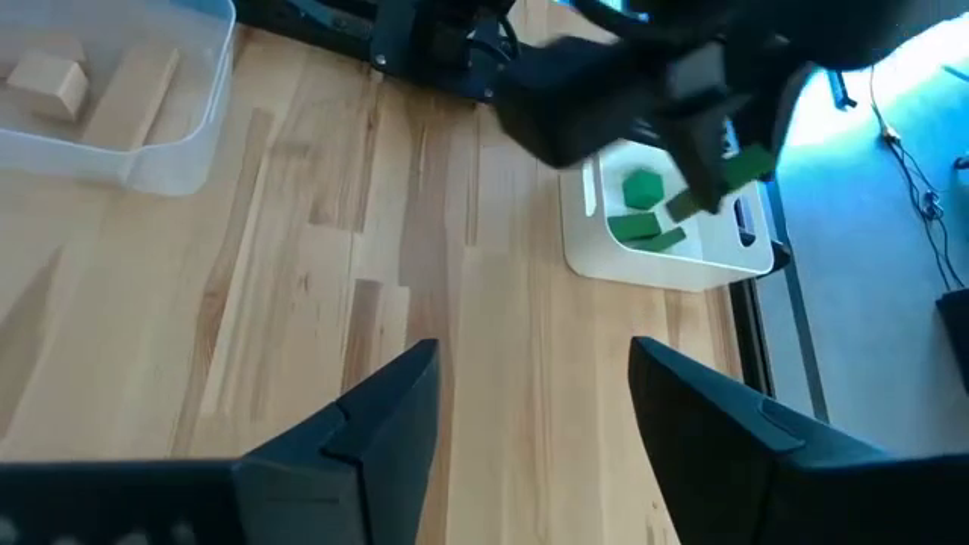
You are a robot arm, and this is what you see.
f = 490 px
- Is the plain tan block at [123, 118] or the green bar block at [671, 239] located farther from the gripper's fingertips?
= green bar block
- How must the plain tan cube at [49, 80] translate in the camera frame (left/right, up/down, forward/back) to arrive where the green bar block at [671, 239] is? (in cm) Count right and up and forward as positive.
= (+48.4, -9.3, +19.5)
